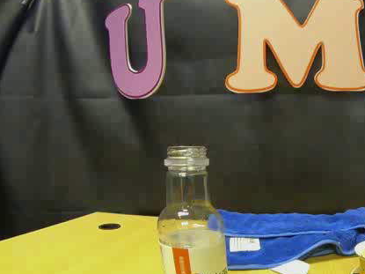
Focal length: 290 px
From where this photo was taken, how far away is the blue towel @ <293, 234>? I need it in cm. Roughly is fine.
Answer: Estimated at 42 cm.
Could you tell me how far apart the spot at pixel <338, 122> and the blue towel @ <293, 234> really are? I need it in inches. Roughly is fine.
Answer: Approximately 13 in.
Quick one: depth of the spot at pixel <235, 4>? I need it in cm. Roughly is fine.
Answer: 66 cm or so.
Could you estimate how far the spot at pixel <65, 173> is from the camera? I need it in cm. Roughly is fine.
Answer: Roughly 82 cm.
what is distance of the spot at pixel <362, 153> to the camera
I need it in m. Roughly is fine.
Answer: It's about 0.57 m away.
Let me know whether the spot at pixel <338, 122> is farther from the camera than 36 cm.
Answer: yes
